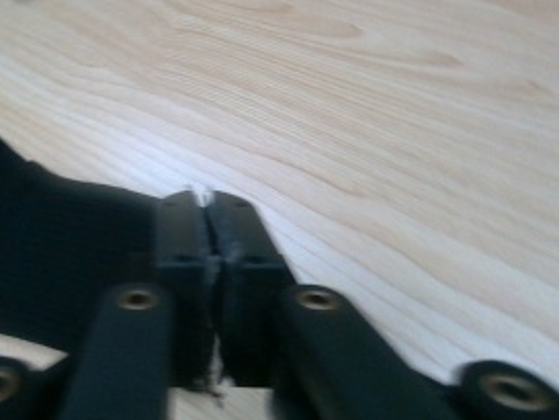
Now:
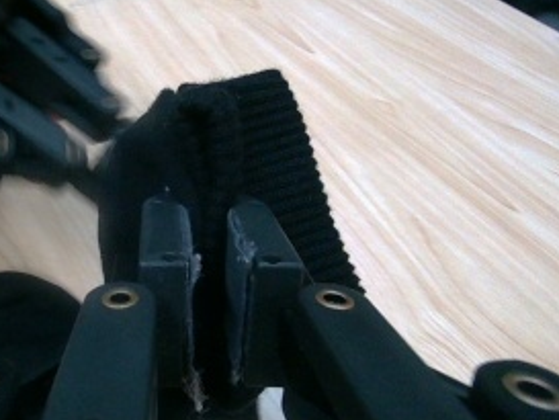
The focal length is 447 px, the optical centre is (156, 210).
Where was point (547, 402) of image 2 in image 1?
on the gripper
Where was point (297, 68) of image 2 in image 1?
out of view
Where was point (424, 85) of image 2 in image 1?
out of view
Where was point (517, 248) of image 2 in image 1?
out of view
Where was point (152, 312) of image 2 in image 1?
on the gripper
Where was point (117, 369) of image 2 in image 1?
on the gripper
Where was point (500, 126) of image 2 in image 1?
out of view
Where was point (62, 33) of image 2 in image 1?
out of view
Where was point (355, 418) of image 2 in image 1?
on the gripper
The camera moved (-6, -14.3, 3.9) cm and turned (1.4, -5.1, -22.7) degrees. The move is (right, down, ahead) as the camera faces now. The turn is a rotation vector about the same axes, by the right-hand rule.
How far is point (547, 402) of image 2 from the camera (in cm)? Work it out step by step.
Match in image 1: it moves with the camera, so can't triangulate
Depth by eye ~ 5.5 cm
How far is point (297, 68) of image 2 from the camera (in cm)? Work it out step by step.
Match in image 1: out of view, so can't triangulate
Depth by eye ~ 33.9 cm
